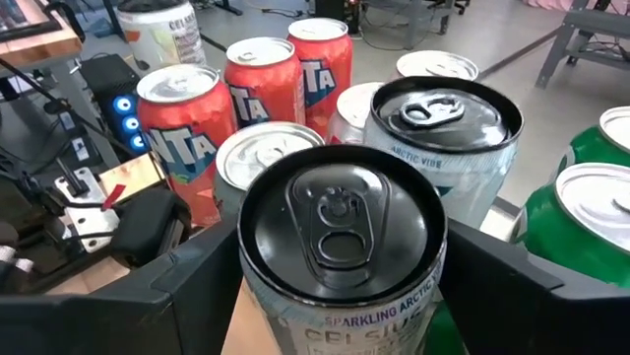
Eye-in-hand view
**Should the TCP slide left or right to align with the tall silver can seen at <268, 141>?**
It's left for the tall silver can seen at <268, 141>.

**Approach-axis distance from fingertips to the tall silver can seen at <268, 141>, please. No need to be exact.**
Looks like 6 cm.

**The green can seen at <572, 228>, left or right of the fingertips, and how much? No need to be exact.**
9 cm right.

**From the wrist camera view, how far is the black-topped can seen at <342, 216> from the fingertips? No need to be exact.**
About 3 cm from the black-topped can seen at <342, 216>.

